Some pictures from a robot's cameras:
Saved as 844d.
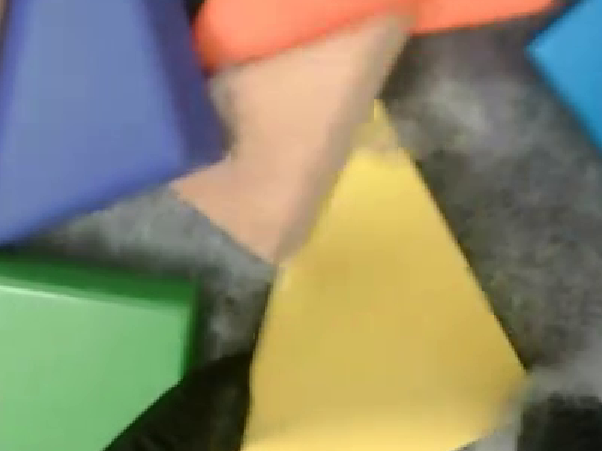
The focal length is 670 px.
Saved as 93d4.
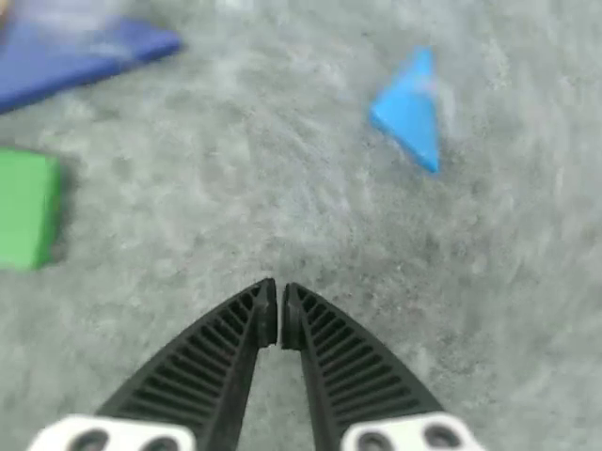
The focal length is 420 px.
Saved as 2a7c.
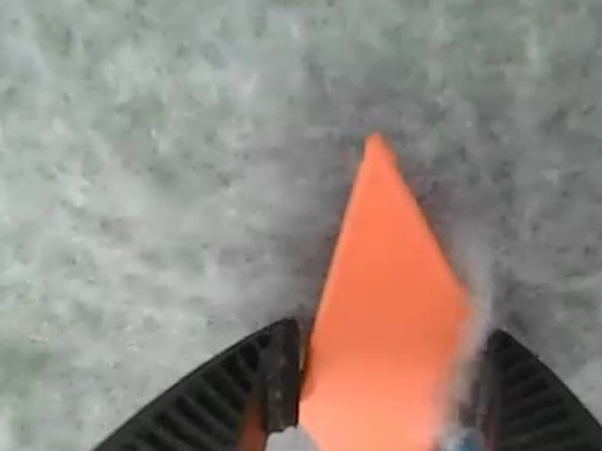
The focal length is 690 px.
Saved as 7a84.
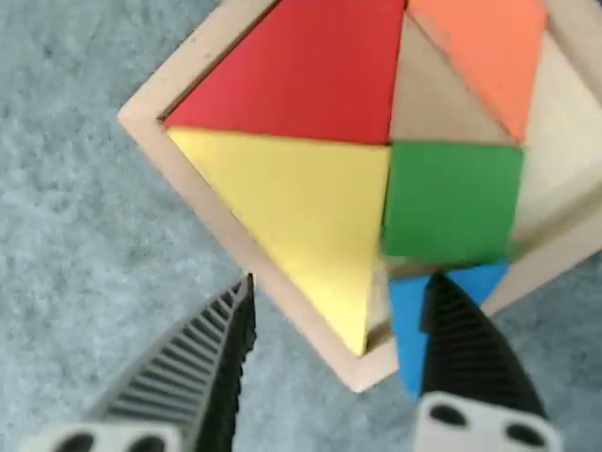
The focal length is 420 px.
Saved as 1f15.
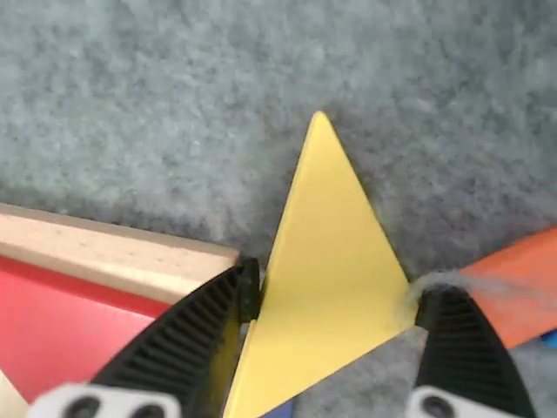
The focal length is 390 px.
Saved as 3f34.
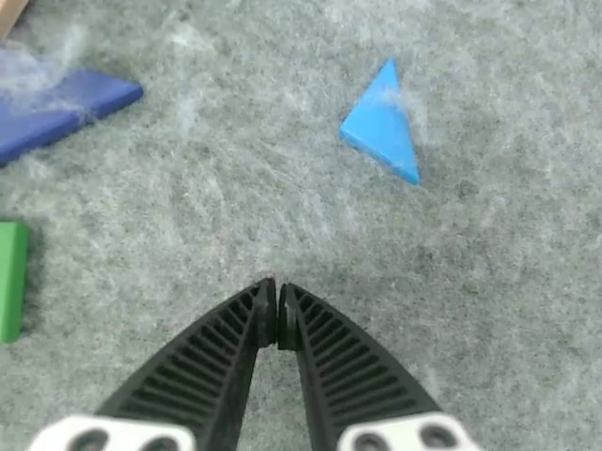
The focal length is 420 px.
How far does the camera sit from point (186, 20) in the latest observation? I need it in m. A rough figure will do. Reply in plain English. The estimated depth of point (186, 20) in the latest observation from the camera is 0.16 m.
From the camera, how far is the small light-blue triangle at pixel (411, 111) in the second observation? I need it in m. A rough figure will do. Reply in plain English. The camera is separated from the small light-blue triangle at pixel (411, 111) in the second observation by 0.16 m.
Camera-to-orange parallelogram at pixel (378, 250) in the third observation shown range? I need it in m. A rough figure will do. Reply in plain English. Relative to the camera, the orange parallelogram at pixel (378, 250) in the third observation shown sits at a depth of 0.11 m.
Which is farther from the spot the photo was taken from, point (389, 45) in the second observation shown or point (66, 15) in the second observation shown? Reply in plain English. Of the two, point (389, 45) in the second observation shown and point (66, 15) in the second observation shown, the farther is point (389, 45) in the second observation shown.
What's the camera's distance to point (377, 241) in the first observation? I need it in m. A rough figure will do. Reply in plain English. Seen from the camera, point (377, 241) in the first observation lies at a depth of 0.10 m.
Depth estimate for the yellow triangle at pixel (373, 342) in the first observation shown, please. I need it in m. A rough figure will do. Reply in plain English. The estimated depth of the yellow triangle at pixel (373, 342) in the first observation shown from the camera is 0.11 m.
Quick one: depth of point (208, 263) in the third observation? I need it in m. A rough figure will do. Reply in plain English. In camera coordinates, point (208, 263) in the third observation has a depth of 0.12 m.
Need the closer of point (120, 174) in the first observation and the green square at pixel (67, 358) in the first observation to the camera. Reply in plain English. Of the green square at pixel (67, 358) in the first observation and point (120, 174) in the first observation, the one nearer the lens is point (120, 174) in the first observation.
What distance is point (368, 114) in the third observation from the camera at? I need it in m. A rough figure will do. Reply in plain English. The depth at point (368, 114) in the third observation is 0.11 m.
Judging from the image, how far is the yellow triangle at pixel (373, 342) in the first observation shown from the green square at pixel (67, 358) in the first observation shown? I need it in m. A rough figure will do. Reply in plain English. A string stretched from the yellow triangle at pixel (373, 342) in the first observation shown to the green square at pixel (67, 358) in the first observation shown would measure 0.05 m.
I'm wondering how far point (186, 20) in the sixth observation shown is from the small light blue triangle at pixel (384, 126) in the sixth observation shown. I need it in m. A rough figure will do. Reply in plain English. In the real scene, the small light blue triangle at pixel (384, 126) in the sixth observation shown and point (186, 20) in the sixth observation shown are separated by 0.08 m, point to point.
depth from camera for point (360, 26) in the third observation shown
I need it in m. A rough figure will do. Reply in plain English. The estimated depth of point (360, 26) in the third observation shown from the camera is 0.11 m.
